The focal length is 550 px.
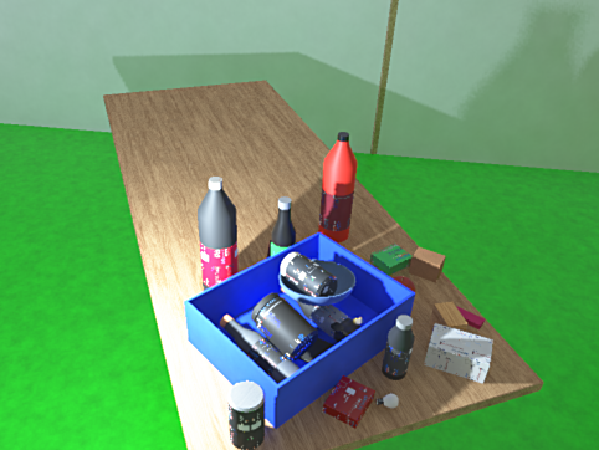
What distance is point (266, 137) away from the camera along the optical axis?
2.089m

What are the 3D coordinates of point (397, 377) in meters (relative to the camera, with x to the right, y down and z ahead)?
(0.204, 0.319, 1.136)

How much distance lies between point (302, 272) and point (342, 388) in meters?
0.262

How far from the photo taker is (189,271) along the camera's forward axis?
1405 millimetres

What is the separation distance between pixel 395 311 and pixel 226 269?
15.69 inches

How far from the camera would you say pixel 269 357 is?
1.094m

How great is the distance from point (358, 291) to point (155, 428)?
1159 mm

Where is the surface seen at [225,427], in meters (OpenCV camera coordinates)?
(-0.141, 0.385, 1.026)

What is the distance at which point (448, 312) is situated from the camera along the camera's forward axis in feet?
4.075

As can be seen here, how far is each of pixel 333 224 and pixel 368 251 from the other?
0.404 ft

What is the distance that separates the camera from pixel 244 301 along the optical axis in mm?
1273

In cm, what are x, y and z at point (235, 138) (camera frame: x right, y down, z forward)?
(-24.2, -32.5, 206.8)

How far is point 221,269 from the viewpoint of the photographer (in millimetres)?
1265

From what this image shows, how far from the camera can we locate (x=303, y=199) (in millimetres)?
1727

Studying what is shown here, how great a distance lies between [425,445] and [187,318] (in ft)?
4.240

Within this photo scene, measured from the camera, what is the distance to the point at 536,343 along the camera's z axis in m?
2.507

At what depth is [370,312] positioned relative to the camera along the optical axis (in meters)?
1.306

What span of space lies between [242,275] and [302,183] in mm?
651
